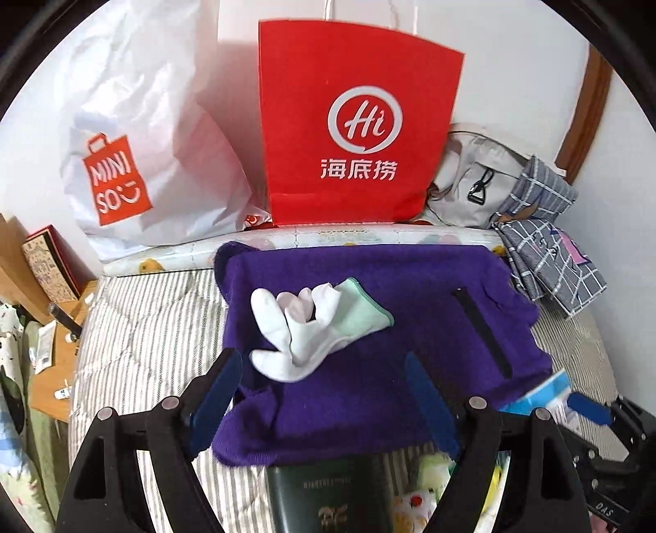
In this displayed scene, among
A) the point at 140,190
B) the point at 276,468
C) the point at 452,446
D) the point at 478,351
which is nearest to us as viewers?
the point at 452,446

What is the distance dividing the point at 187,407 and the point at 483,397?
0.268 m

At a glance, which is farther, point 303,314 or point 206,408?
point 303,314

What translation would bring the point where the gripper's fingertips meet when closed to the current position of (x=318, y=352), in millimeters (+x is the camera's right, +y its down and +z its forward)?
(-4, 25, 86)

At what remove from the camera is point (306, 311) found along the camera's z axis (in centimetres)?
22.1

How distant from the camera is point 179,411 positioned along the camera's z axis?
0.065m

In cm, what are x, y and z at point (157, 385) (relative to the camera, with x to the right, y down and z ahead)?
(-17.2, 10.4, 20.4)

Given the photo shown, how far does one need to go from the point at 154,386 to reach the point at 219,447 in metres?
0.108

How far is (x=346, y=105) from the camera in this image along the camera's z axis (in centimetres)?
21.7

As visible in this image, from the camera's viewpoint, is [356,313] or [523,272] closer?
[356,313]

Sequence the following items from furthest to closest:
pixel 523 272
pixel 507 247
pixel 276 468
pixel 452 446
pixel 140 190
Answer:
pixel 507 247 > pixel 523 272 > pixel 140 190 > pixel 276 468 > pixel 452 446

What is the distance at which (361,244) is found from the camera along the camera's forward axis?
0.287m

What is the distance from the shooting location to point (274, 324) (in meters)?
0.201

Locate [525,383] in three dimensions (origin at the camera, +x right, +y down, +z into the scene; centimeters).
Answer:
(22.7, 11.1, 19.9)

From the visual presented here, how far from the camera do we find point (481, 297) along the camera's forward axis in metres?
0.291

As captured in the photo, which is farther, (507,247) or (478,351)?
(507,247)

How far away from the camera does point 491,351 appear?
24.5 centimetres

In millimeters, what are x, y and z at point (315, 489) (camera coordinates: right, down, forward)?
(-6, 129, 120)

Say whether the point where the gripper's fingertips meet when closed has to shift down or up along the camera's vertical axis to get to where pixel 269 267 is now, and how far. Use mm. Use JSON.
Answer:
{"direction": "up", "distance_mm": 53}

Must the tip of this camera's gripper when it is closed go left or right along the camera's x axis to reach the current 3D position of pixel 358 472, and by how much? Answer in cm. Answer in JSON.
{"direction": "right", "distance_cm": 2.2}

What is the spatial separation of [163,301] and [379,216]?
1.024ft

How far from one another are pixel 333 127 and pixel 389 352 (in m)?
0.248

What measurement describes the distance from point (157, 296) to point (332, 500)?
0.942 ft

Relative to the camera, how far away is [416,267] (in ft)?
0.981

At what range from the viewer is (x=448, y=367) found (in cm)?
23.4

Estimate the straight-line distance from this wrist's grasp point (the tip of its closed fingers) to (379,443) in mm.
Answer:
103

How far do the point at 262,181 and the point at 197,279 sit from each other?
165 mm
